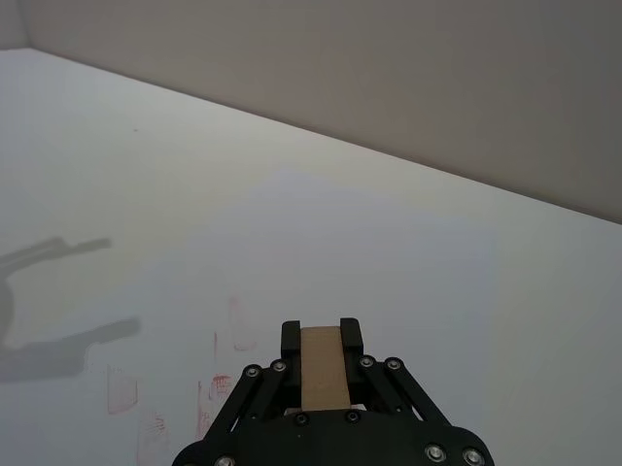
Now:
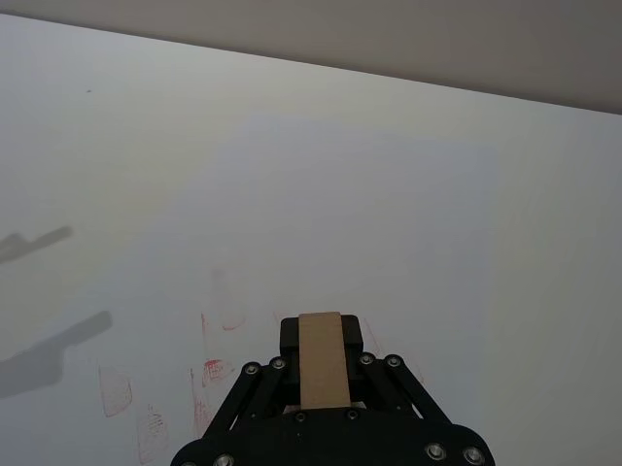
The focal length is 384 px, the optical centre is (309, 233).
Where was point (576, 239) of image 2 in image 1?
[573, 342]
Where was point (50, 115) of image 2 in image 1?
[106, 162]
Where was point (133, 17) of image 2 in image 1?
[190, 97]
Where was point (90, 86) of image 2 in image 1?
[145, 145]
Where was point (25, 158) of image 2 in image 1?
[78, 194]
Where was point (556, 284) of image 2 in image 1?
[554, 381]
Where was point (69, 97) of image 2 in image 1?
[125, 151]
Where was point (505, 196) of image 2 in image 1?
[508, 294]
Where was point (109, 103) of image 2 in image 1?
[159, 161]
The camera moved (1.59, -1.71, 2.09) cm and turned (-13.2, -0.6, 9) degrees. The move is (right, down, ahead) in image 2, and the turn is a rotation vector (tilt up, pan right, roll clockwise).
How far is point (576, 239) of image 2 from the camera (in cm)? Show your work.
Same point in image 1: (573, 342)
Lens distortion: small
With the camera's turn undone = (573, 342) rotated by (13.2, 0.6, -9) degrees = (579, 210)
Shift in y = 210 − 239 = -29 px
Pixels from centre = 210 − 233 = -23 px
Depth = (focal length × move down − pixels from centre × move ahead) / shift = (384 × (-1.71) − (-23) × 2.09) / (-29) = (-656.64 − (-48.07)) / (-29) = -608.57 / (-29) = 21.0 cm
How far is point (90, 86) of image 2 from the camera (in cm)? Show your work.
Same point in image 1: (145, 145)
Lens distortion: small
With the camera's turn undone = (145, 145) rotated by (13.2, 0.6, -9) degrees = (118, 76)
Shift in x = 118 − 90 = 28 px
Pixels from centre = 118 − 309 = -191 px
Depth = (focal length × move right − pixels from centre × move ahead) / shift = (384 × 1.59 − (-191) × 2.09) / 28 = (610.56 − (-399.19)) / 28 = 1009.75 / 28 = 36.1 cm
